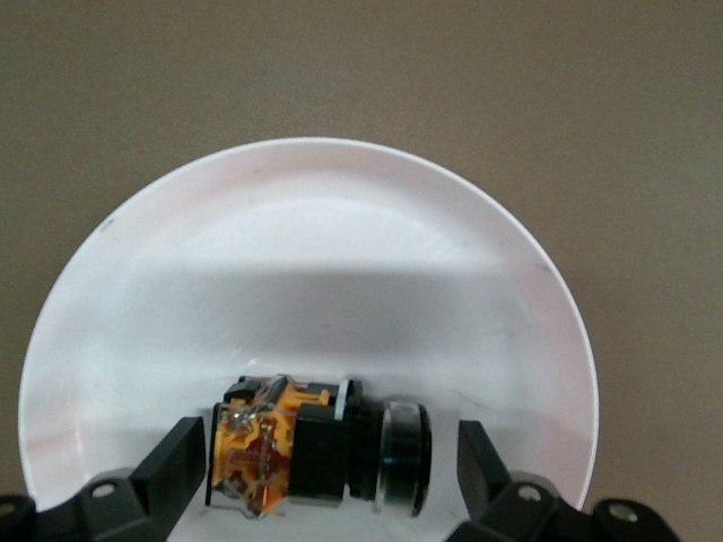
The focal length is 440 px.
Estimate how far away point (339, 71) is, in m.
0.150
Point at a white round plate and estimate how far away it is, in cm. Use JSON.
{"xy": [306, 283], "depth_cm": 15.3}
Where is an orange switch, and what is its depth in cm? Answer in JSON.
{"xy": [318, 453], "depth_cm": 12.9}
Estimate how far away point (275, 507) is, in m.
0.131
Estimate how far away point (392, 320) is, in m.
0.156
